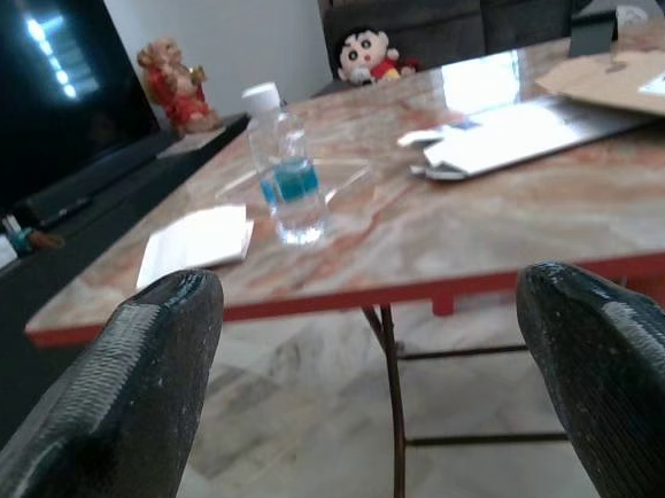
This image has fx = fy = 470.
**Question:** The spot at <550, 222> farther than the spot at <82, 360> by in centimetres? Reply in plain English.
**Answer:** It's 27.3 centimetres deeper.

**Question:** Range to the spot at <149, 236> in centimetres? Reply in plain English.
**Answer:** Looks like 56.0 centimetres.

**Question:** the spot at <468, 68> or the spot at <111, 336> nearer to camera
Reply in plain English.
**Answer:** The spot at <111, 336> sits closer.

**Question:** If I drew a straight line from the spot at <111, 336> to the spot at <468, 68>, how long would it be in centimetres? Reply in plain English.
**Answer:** That's roughly 93.3 centimetres.

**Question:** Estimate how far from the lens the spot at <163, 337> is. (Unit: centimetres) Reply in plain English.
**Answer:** Roughly 6.8 centimetres from the viewpoint.

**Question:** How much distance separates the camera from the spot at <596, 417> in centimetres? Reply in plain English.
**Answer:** Its depth is about 7.2 centimetres.

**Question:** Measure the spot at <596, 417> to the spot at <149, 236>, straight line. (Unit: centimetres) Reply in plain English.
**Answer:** I get 55.4 centimetres.

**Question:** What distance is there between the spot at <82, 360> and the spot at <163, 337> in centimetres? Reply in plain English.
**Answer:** About 1.1 centimetres.

